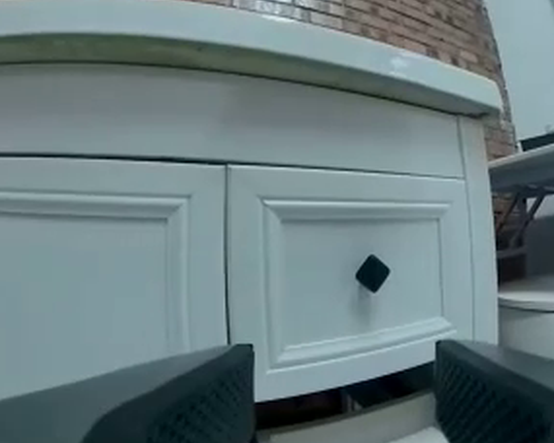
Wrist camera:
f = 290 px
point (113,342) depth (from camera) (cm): 24.2
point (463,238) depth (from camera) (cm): 31.5
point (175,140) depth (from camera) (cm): 26.2
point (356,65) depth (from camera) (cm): 26.1
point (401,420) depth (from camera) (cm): 28.4
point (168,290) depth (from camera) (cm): 25.4
